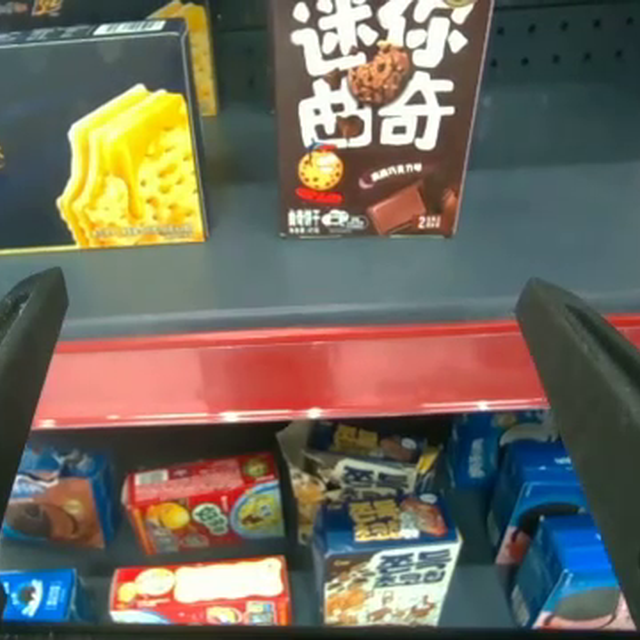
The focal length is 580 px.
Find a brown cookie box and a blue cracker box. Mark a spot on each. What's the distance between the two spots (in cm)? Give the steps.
Brown cookie box: pixel (377, 116), depth: about 26.9 cm
Blue cracker box: pixel (24, 144), depth: about 27.9 cm
Offset in the image plane: about 16.8 cm
Depth offset = 27.9 - 26.9 = 1.0 cm
Distance = sqrt(offset in the image plane^2 + depth offset^2) = sqrt(16.8^2 + 1.0^2) = 16.8 cm
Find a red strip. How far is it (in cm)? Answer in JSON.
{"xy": [264, 372], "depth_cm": 26.3}
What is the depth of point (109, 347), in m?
0.264
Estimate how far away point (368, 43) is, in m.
0.249
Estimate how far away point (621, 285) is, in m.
0.268
